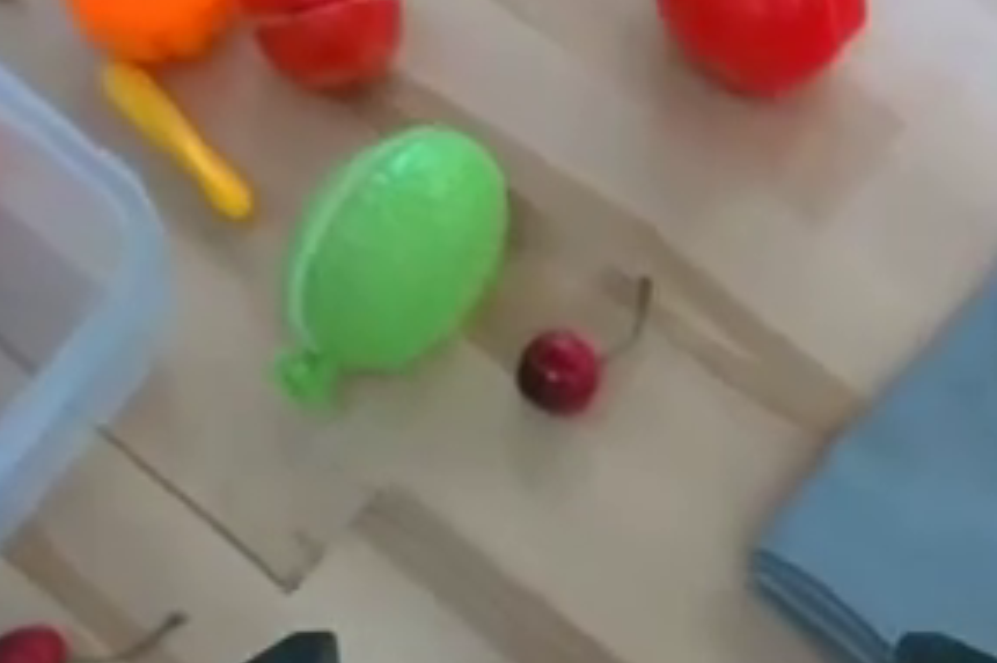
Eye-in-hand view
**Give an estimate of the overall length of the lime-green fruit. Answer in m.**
0.082m.

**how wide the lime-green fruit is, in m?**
0.049m.

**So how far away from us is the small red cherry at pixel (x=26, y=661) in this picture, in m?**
0.301m.

